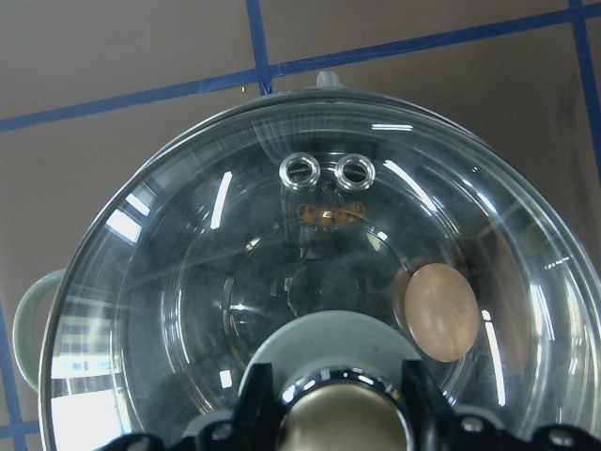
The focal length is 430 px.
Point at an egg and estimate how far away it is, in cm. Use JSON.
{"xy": [441, 307], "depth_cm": 24.5}
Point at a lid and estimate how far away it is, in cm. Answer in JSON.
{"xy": [310, 201], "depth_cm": 25.7}
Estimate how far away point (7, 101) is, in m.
0.341
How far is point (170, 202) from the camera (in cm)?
21.5
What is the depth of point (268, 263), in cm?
27.8
